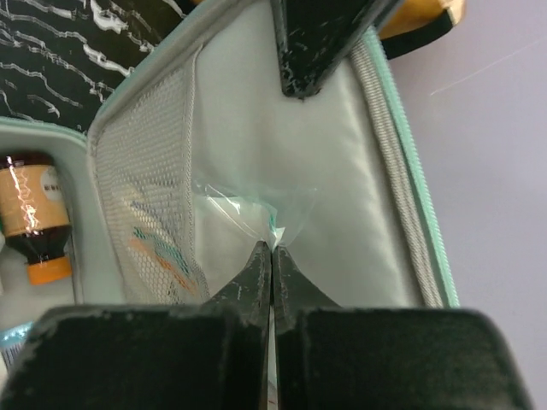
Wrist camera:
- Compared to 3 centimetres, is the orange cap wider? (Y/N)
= N
